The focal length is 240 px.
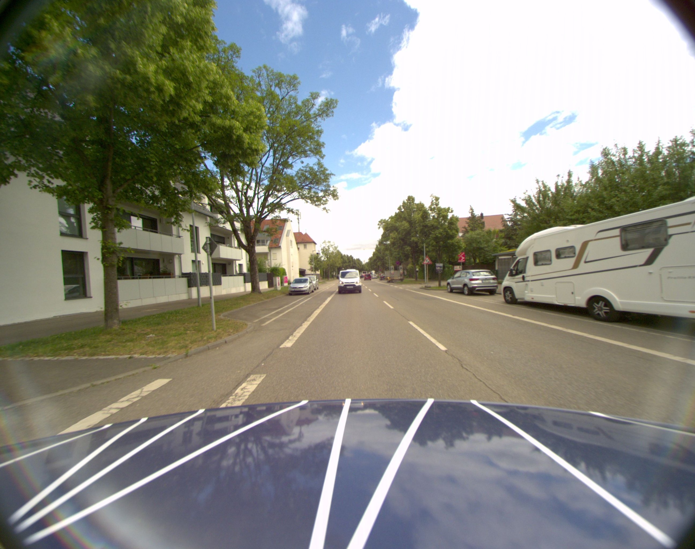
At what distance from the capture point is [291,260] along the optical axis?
44193mm

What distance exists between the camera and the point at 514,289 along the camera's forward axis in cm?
1029

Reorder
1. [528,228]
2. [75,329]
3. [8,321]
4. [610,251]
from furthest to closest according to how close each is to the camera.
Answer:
[528,228], [8,321], [75,329], [610,251]

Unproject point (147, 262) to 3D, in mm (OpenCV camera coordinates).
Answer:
(-13384, -1008, 16185)

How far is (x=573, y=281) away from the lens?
7.47 metres

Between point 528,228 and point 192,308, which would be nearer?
point 192,308

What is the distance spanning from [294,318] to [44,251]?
10.6m

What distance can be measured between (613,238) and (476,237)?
2546 cm

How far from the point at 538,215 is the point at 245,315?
18647 millimetres

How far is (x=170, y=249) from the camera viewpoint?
1614 centimetres

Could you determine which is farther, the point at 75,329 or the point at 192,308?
the point at 192,308

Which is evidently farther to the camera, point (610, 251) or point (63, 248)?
point (63, 248)

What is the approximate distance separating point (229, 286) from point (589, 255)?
2419 centimetres

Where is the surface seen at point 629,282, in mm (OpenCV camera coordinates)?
(6882, 136, 5982)

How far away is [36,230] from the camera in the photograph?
32.0 feet

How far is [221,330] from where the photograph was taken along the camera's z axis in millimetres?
7503

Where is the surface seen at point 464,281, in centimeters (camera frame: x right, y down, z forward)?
(722, 29, 1532)

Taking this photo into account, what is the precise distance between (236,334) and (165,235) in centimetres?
1490

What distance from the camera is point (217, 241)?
24423 mm

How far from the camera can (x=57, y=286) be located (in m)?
10.4

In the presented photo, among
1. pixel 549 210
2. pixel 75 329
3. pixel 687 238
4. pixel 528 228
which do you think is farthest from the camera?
pixel 528 228

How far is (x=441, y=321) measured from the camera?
8.28 m

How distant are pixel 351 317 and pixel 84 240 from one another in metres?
13.2
